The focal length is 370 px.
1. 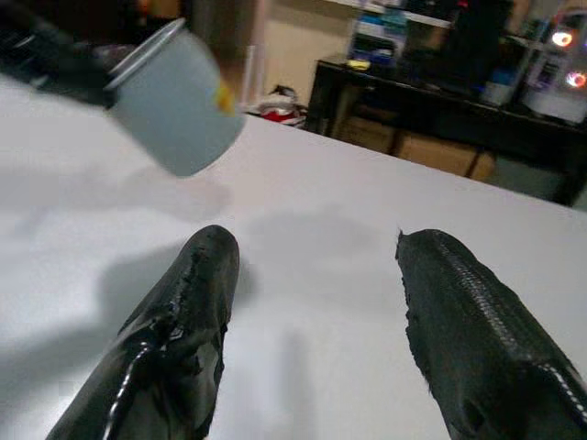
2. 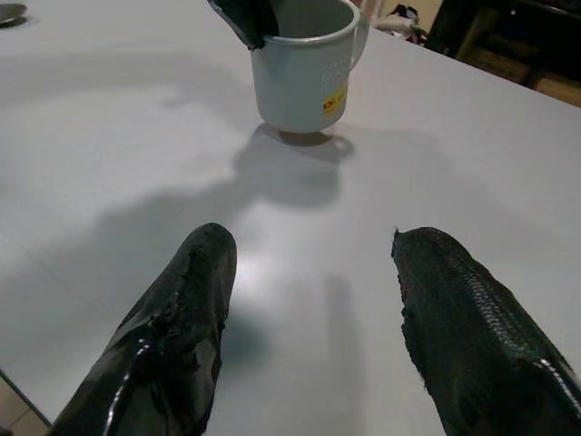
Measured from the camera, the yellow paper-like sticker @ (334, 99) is 0.287 metres away.
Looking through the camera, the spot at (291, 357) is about 0.194 metres away.
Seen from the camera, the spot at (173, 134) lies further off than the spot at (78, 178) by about 0.047 metres.
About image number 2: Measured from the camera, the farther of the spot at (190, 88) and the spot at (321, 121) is the spot at (190, 88).
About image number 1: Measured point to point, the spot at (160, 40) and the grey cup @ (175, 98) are 0.035 metres apart.
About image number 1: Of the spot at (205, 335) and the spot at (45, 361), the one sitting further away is the spot at (45, 361).
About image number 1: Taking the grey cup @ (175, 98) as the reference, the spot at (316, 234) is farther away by 0.122 metres.
